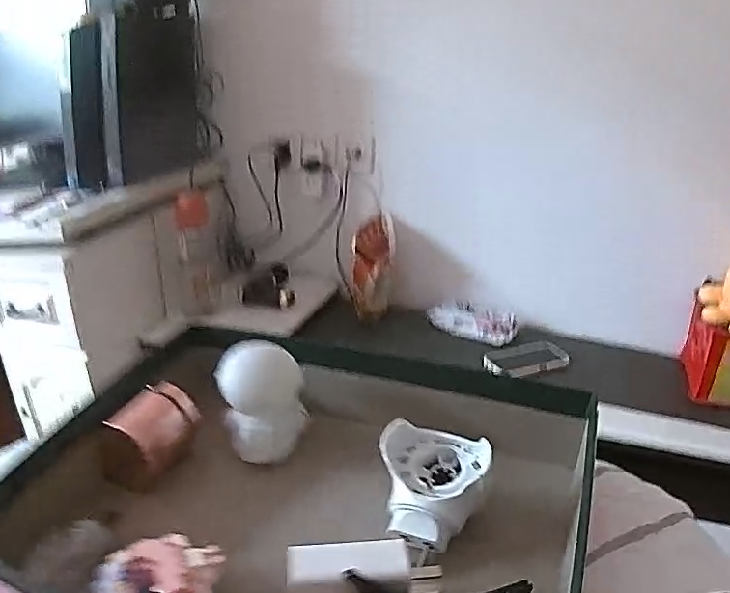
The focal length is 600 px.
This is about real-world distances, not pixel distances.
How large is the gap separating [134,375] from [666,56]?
1116mm

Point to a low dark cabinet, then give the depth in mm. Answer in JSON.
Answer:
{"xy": [639, 382], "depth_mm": 1066}

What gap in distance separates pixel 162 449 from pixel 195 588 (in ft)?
0.353

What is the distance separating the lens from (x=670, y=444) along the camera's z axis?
2.900 ft

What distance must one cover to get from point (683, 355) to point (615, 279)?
0.228 metres

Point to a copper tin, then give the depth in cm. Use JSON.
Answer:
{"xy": [151, 436], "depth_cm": 31.9}

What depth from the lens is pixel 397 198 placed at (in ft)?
4.274

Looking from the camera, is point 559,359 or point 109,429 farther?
point 559,359

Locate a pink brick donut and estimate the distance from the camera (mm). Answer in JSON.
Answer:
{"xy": [163, 576], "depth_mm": 232}

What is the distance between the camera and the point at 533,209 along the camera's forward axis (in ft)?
3.965

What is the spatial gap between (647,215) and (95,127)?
3.703ft

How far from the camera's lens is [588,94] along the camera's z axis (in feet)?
3.589

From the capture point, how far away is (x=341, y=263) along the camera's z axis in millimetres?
1386

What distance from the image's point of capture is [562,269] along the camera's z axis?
1227mm

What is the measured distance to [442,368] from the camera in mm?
356

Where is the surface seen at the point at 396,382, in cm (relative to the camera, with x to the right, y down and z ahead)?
(1.9, 5.3, 36.8)

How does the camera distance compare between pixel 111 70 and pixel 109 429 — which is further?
pixel 111 70

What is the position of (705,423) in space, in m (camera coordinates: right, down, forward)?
(0.613, 0.208, 0.933)

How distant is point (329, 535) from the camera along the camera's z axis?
29.2 centimetres

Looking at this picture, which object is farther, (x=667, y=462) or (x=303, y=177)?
(x=303, y=177)
